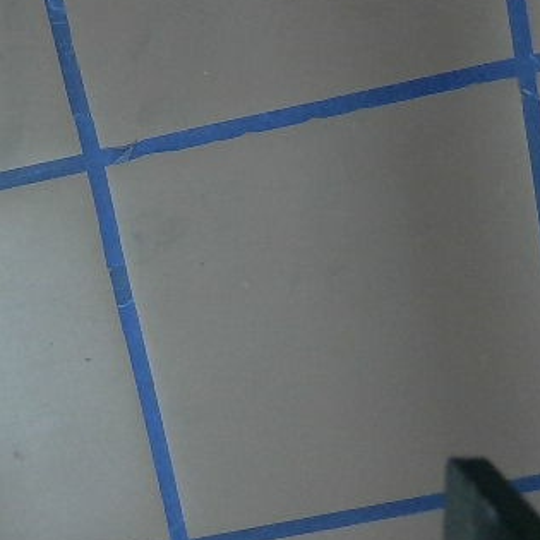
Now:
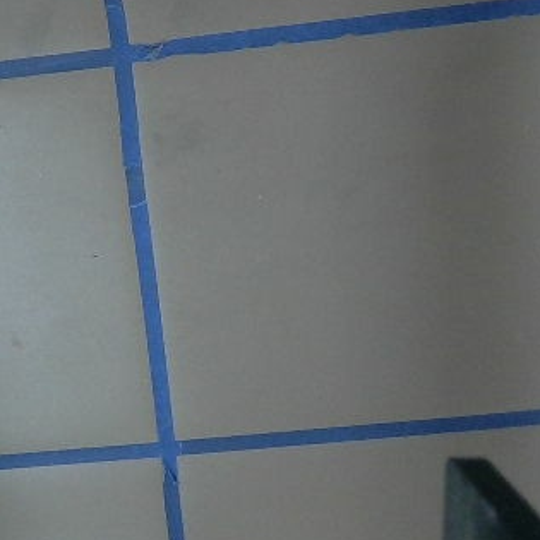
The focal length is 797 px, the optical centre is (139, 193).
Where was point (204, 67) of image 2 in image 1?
[176, 164]
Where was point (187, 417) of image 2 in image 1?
[199, 513]
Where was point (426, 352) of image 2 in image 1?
[431, 424]
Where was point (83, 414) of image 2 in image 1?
[92, 520]
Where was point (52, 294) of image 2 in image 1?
[49, 401]
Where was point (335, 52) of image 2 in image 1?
[302, 136]
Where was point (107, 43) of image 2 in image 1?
[78, 150]
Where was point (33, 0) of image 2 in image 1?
[2, 116]
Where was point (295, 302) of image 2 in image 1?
[294, 386]
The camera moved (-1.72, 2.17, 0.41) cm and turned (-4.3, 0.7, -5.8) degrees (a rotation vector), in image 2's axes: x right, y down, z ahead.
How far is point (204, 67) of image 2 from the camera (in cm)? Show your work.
Same point in image 1: (176, 164)
Lens distortion: small
Corrected for the turn = (176, 164) rotated by (4.3, -0.7, 5.8) degrees = (172, 107)
Disparity in y = 107 - 67 = 40 px
Pixels from centre = 107 - 193 = -86 px
Depth = (focal length · move down - pixels from centre · move ahead) / disparity = (797 · 2.17 - (-86) · 0.41) / 40 = (1729.49 - (-35.26)) / 40 = 1764.75 / 40 = 44.1 cm
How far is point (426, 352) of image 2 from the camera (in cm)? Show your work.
Same point in image 1: (431, 424)
Lens distortion: small
Corrected for the turn = (431, 424) rotated by (4.3, -0.7, 5.8) degrees = (393, 387)
Disparity in y = 387 - 352 = 35 px
Pixels from centre = 387 - 193 = 194 px
Depth = (focal length · move down - pixels from centre · move ahead) / disparity = (797 · 2.17 - 194 · 0.41) / 35 = (1729.49 - 79.54) / 35 = 1649.95 / 35 = 47.1 cm
